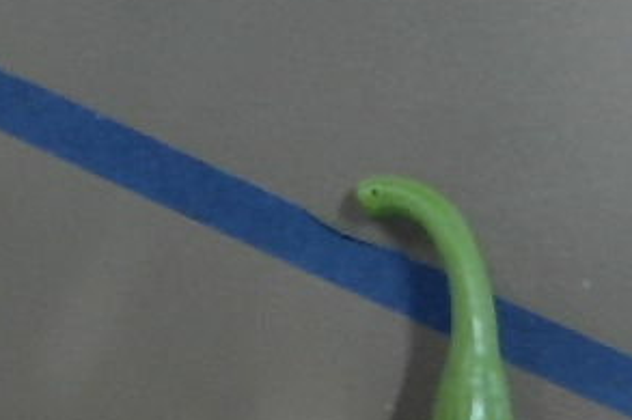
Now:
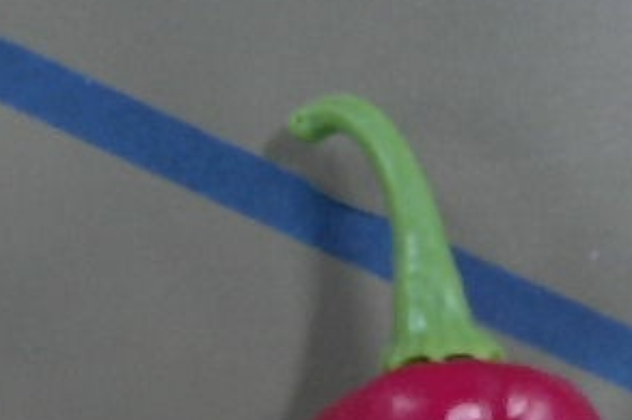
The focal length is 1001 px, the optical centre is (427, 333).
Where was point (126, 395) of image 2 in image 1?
[77, 205]
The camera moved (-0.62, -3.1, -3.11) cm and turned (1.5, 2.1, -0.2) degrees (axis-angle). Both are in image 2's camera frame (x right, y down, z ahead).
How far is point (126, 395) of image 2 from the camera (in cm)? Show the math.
Same point in image 1: (77, 205)
Lens distortion: small
Without the rotation = (77, 205) rotated by (-1.5, -2.1, 0.2) degrees = (37, 229)
Disparity in y = 229 - 395 = -166 px
Pixels from centre = 229 - 333 = -104 px
Depth = (focal length * move down - pixels from centre * move ahead) / disparity = (1001 * (-3.1) - (-104) * (-3.11)) / (-166) = (-3103.1 - 323.44) / (-166) = -3426.54 / (-166) = 20.6 cm
